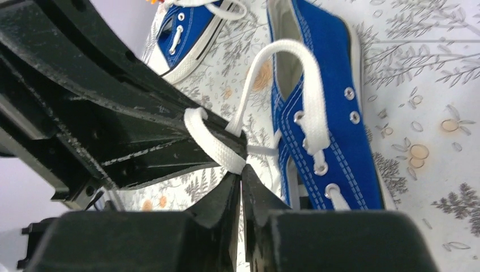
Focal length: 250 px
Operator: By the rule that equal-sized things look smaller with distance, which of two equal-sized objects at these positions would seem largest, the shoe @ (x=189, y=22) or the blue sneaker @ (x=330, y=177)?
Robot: the blue sneaker
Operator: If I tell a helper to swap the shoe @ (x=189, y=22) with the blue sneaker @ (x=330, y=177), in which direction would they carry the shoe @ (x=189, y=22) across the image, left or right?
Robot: right
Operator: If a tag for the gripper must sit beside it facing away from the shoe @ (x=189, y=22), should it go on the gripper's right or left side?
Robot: right
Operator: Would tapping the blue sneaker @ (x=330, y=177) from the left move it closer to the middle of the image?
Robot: no
